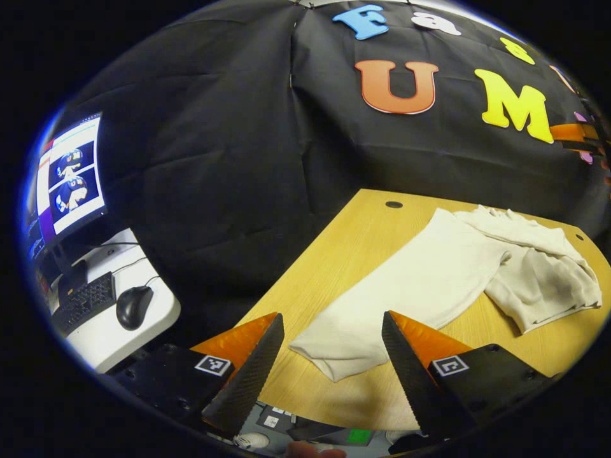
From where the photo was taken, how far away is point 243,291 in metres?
0.78

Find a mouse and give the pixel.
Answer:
[134, 305]

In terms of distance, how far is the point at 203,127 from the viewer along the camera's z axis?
0.51m

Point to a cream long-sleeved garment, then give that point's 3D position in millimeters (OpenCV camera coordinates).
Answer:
(441, 280), at (195, 86, 239)

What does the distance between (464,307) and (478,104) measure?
72.0 cm

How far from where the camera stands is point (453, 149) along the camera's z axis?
1.633ft

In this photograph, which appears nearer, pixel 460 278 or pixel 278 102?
pixel 460 278

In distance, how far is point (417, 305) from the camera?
0.686ft

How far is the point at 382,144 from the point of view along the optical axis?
24.58 inches

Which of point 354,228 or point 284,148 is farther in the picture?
point 284,148

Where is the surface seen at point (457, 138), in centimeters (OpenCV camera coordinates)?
(48.5, -35.4, 47.1)

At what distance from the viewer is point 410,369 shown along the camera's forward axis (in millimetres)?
69

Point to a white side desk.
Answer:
(116, 324)

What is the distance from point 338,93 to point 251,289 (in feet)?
3.06

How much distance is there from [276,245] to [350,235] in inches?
18.07

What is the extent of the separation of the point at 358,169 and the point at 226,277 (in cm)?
68.3

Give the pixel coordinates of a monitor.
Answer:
(69, 178)

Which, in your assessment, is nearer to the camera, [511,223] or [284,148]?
[511,223]

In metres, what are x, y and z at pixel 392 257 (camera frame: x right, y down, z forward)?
(0.140, 0.054, 0.306)

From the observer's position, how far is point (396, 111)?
54.2 cm

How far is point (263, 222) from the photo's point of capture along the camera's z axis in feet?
2.44

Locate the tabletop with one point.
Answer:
(394, 205)

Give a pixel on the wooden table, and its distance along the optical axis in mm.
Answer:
[339, 254], 339 mm
